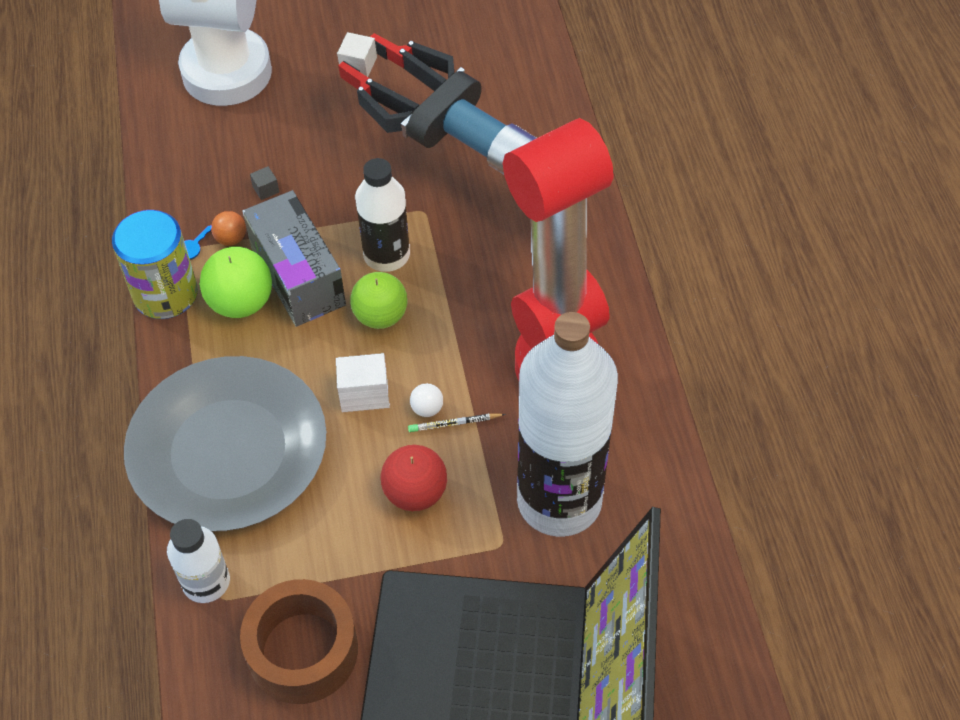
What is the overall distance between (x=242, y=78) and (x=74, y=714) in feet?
3.68

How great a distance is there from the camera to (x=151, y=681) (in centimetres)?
229.9

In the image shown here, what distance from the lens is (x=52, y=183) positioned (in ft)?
9.49

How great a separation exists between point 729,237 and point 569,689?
161.9cm

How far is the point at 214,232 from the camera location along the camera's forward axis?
161.8 cm

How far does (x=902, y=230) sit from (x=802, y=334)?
33.9 cm

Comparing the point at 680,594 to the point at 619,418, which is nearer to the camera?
the point at 680,594

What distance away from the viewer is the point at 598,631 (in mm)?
1306

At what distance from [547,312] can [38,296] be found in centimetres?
161.6

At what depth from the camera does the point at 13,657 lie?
7.627 feet

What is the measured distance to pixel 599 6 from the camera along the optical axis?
10.368ft

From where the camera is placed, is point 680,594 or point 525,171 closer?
point 525,171

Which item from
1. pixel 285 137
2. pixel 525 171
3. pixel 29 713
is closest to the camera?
pixel 525 171

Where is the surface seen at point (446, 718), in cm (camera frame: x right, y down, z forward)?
(-3.1, 33.5, 131.4)

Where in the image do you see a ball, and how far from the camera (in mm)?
(228, 228), 1611 mm

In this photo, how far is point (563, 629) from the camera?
4.463 feet

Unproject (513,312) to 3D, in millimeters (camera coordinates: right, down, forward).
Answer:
(35, -49, 1463)

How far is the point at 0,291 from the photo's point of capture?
8.994ft
